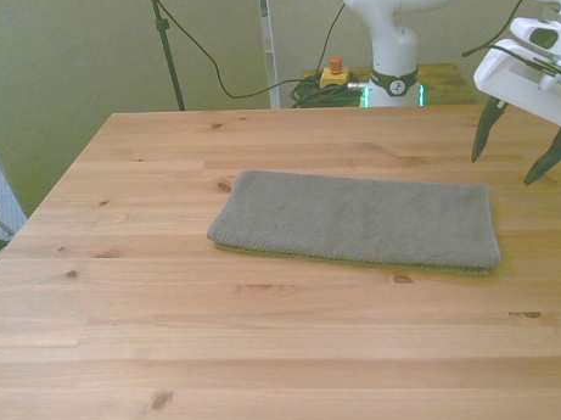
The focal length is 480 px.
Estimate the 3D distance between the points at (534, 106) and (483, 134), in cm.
7.5
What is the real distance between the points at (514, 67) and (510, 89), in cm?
2.9
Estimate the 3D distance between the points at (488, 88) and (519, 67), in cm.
4.5
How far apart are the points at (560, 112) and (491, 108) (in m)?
0.09
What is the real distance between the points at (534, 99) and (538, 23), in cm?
9.7
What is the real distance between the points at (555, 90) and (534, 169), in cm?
12.1
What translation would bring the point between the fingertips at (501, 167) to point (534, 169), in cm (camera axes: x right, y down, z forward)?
4.2, 0.3, -1.2
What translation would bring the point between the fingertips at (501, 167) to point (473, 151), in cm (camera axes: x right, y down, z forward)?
-4.3, -2.3, -0.8
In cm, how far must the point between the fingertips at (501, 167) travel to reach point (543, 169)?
5.5
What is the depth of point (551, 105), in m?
0.63
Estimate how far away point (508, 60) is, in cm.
61.4
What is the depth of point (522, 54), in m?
0.60
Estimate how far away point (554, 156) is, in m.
0.66
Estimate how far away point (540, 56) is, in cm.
59.8
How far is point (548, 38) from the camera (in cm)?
58.5
